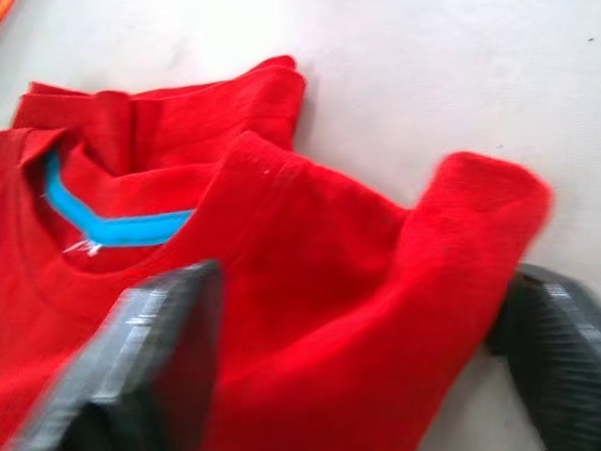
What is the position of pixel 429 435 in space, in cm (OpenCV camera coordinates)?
(2.9, 4.7, 8.8)

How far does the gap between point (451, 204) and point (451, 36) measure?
0.212 ft

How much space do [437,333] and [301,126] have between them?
8.8 cm

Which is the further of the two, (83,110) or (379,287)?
(83,110)

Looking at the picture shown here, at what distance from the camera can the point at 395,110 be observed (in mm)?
125

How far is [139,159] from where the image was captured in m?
0.161

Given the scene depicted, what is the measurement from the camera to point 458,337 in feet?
0.265

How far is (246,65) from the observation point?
167mm

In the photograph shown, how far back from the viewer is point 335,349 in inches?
3.37

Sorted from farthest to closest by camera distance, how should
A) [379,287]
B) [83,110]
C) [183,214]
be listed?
[83,110], [183,214], [379,287]

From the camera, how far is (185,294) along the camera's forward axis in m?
0.073

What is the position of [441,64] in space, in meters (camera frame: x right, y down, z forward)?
(0.043, -0.049, 0.123)

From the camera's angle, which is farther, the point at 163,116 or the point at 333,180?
the point at 163,116

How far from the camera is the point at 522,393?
0.255 feet

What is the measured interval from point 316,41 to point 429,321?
0.378 ft

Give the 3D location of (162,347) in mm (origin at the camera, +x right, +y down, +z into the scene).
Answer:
(-21, 18, 61)

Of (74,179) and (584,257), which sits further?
(74,179)

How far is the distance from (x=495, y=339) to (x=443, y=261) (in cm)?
2.2

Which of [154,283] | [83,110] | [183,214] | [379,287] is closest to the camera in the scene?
[154,283]

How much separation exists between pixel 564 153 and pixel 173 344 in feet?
0.323

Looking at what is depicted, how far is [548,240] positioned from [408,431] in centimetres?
5.4

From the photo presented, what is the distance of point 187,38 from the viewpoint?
19.2 centimetres

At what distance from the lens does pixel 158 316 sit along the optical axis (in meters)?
0.066
